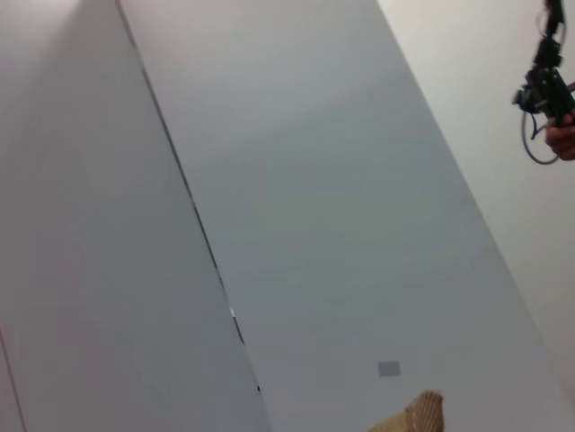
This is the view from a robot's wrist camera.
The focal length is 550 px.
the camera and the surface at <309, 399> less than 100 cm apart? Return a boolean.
true

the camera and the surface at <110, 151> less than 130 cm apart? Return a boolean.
true

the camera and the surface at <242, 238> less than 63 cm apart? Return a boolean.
false

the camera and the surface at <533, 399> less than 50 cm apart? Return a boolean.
false

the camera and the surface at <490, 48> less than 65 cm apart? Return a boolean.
false

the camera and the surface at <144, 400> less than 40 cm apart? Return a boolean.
false

